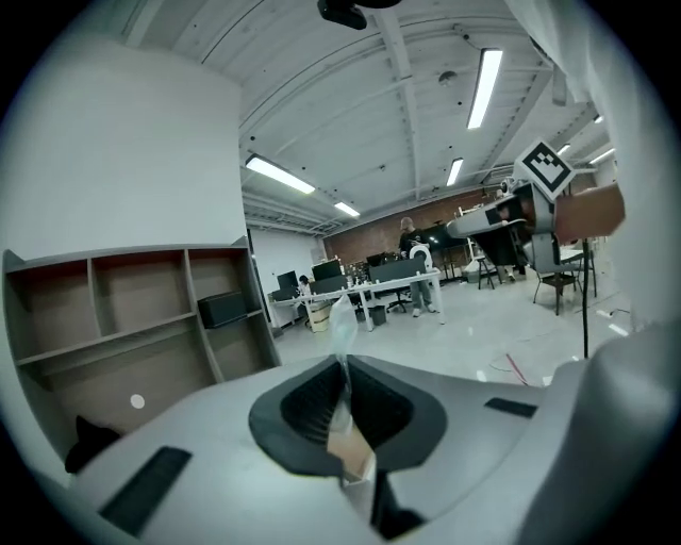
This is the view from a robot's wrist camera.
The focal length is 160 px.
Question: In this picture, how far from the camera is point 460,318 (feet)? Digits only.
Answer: 6.1

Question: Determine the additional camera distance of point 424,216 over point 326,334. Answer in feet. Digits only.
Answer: 5.2

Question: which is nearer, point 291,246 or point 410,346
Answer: point 410,346

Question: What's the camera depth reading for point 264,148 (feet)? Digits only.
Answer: 5.5

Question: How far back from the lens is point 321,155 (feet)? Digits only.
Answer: 7.1

